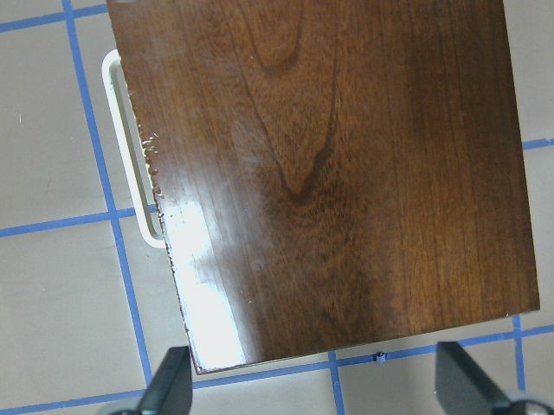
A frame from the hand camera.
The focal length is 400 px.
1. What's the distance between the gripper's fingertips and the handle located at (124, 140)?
25.3 centimetres.
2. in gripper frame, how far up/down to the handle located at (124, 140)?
9.4 centimetres up.
